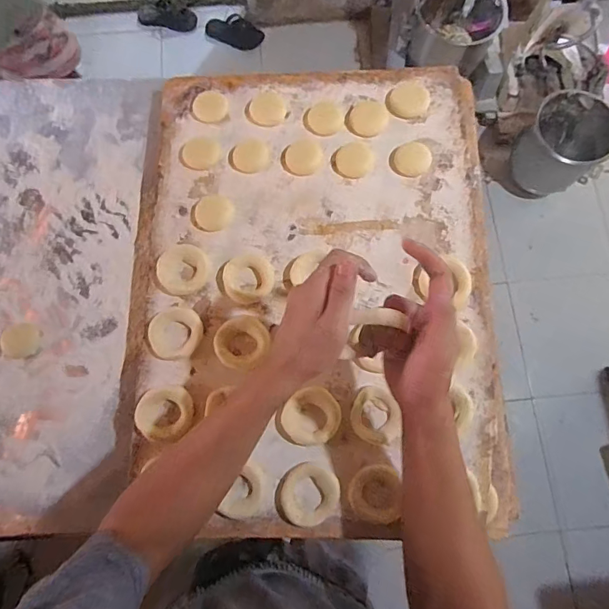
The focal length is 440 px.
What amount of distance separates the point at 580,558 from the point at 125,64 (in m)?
2.36

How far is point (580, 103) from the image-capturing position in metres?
1.39

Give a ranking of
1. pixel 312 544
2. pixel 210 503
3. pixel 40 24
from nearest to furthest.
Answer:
pixel 210 503
pixel 312 544
pixel 40 24

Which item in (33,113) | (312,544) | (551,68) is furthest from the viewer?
(551,68)

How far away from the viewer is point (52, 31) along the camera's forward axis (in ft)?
3.41

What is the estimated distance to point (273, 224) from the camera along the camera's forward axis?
57.4cm

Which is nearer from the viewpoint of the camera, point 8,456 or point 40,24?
point 8,456

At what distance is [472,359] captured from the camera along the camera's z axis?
1.698 ft

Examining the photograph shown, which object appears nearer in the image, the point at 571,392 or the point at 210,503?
the point at 210,503

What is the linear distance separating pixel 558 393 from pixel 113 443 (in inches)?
55.92

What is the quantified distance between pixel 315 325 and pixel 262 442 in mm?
194

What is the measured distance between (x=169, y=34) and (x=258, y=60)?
1.215 ft

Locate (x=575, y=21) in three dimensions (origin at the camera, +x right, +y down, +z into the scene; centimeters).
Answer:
(90.1, -94.0, 145.2)

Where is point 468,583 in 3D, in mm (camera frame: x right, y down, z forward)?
(142, 241, 378)

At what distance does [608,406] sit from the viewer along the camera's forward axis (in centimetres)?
138.4

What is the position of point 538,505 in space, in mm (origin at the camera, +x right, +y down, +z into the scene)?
(774, 666, 1446)

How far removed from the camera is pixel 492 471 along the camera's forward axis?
498 millimetres

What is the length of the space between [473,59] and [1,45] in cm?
135.3

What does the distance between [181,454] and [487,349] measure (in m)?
0.37

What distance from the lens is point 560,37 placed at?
149.7 centimetres

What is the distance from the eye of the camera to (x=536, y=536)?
1.43 metres

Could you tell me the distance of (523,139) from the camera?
5.036ft
